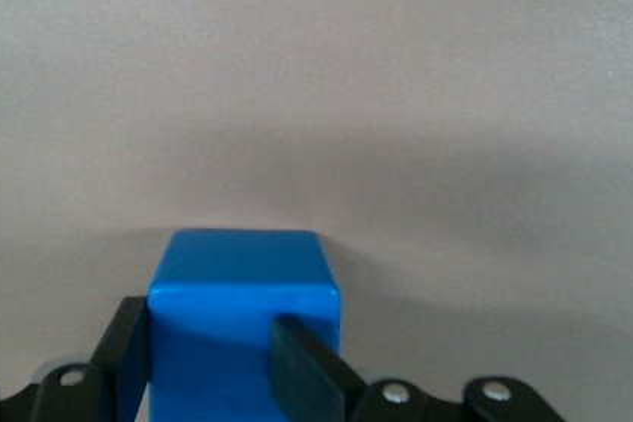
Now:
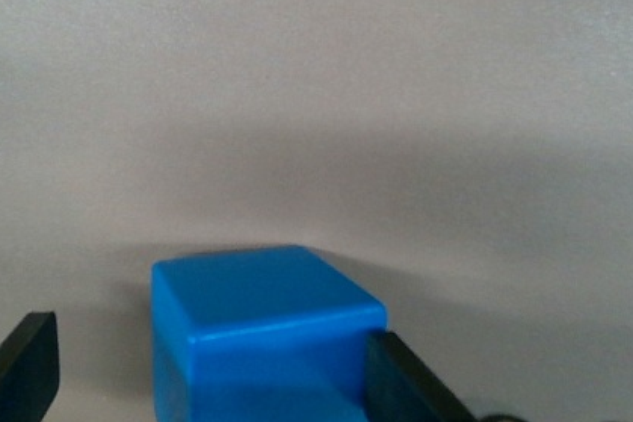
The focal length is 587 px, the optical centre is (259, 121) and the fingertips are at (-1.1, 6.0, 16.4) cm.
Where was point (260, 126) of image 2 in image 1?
[278, 119]
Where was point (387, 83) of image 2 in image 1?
[397, 80]
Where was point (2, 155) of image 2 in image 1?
[33, 144]
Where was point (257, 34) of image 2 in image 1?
[276, 32]
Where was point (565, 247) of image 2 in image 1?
[558, 237]
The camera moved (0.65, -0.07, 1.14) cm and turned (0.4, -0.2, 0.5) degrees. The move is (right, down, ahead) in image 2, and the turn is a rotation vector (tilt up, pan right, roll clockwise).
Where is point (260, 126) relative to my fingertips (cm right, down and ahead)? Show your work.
In image 1: (278, 119)
Lens distortion: small
With the camera's turn undone = (278, 119) rotated by (-0.4, 0.2, -0.5) degrees = (280, 123)
Parallax in x = 280 − 260 = 20 px
Pixels from centre = 280 − 259 = 21 px
Depth = (focal length × move right − pixels from centre × move ahead) ÷ parallax = (587 × 0.65 − 21 × 1.14) ÷ 20 = (381.55 − 23.94) ÷ 20 = 357.61 ÷ 20 = 17.9 cm
Right of the camera = (x − centre x) × depth ÷ focal length = (260 − 259) × 17.9 ÷ 587 = 0.0 cm
Down from the camera = (y − centre y) × depth ÷ focal length = (126 − 121) × 17.9 ÷ 587 = 0.2 cm
Offset = (right, down, depth) − fingertips = (0.0, 0.2, 17.9) − (-1.1, 6.0, 16.4) = (1.1, -5.8, 1.5) cm
Between the fingers? no
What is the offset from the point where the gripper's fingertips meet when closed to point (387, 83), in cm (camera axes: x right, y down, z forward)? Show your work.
In image 1: (397, 80)
Lens distortion: small
With the camera's turn undone = (397, 80) rotated by (-0.4, 0.2, -0.5) degrees = (399, 83)
Parallax in x = 399 − 387 = 12 px
Pixels from centre = 399 − 259 = 140 px
Depth = (focal length × move right − pixels from centre × move ahead) ÷ parallax = (587 × 0.65 − 140 × 1.14) ÷ 12 = (381.55 − 159.6) ÷ 12 = 221.95 ÷ 12 = 18.5 cm
Right of the camera = (x − centre x) × depth ÷ focal length = (387 − 259) × 18.5 ÷ 587 = 4.0 cm
Down from the camera = (y − centre y) × depth ÷ focal length = (83 − 121) × 18.5 ÷ 587 = -1.2 cm
Offset = (right, down, depth) − fingertips = (4.0, -1.2, 18.5) − (-1.1, 6.0, 16.4) = (5.1, -7.2, 2.1) cm
Between the fingers? no
